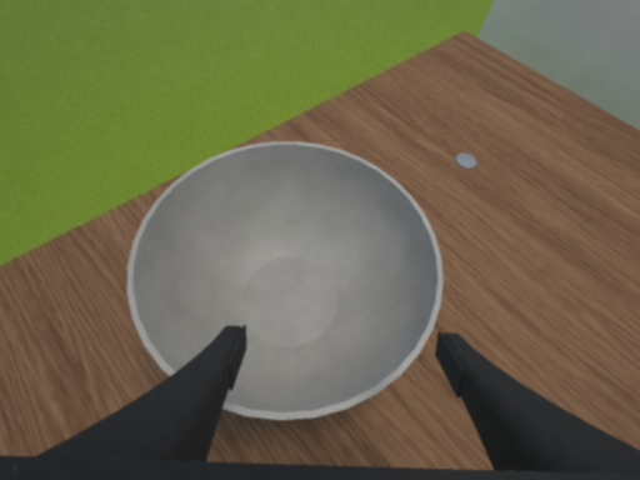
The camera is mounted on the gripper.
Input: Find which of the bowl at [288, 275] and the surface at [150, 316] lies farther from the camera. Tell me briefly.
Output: Farther: the bowl at [288, 275]
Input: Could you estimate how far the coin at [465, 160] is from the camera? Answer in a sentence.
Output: The coin at [465, 160] sits about 14.2 inches away.
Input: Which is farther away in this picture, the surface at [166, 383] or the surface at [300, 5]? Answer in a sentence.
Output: The surface at [300, 5] sits farther back.
